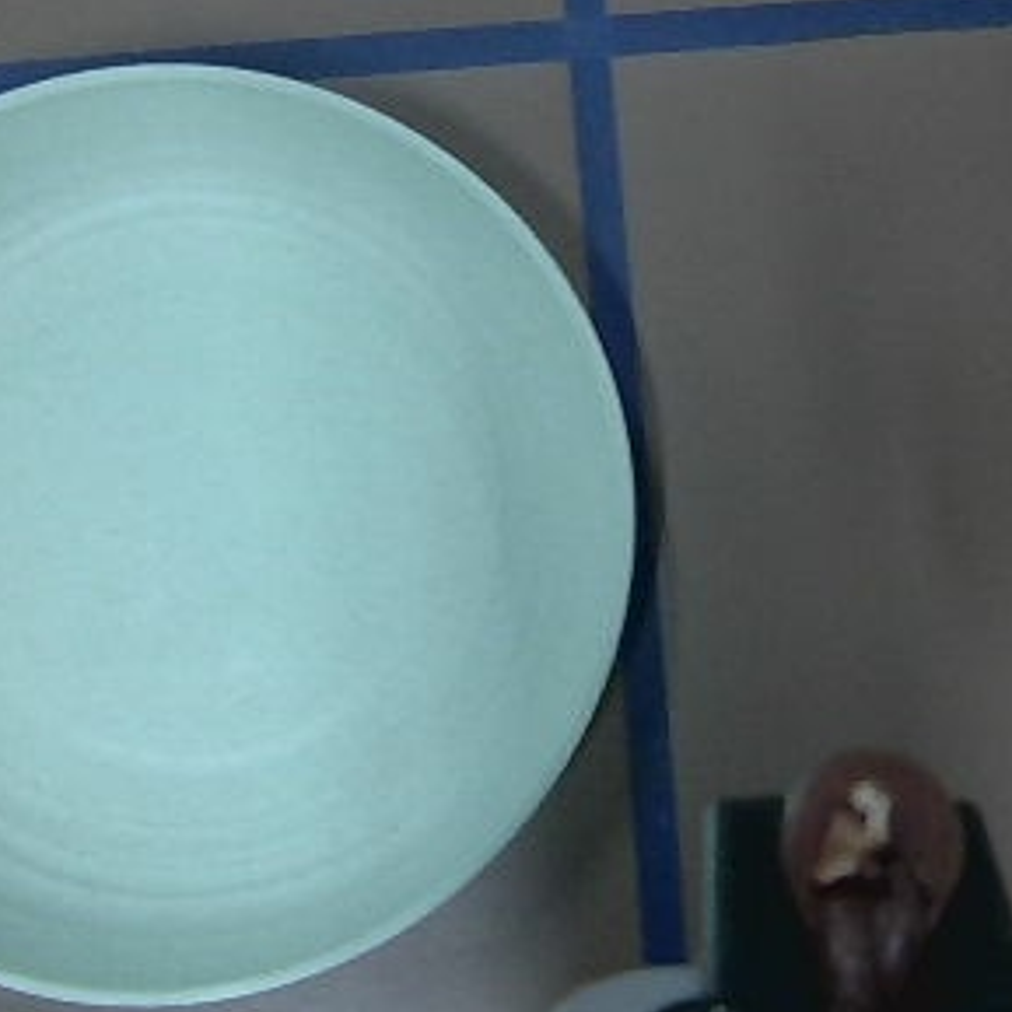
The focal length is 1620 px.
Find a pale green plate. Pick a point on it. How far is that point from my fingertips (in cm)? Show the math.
Where the fingertips would meet: pixel (841, 905), depth ≈ 16.0 cm
Pale green plate: pixel (159, 530), depth ≈ 36.9 cm
Forward = object depth − fingertip depth = 36.9 − 16.0 = 20.9 cm
Right of the fingertips ≈ -14.0 cm
Down from the fingertips ≈ -0.9 cm
Straight-line distance = √(forward² + right² + down²) = √(20.9² + (-14.0)² + (-0.9)²) = 25.2 cm
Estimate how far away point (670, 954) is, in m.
0.370
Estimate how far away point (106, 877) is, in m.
0.360
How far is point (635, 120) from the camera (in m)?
0.382
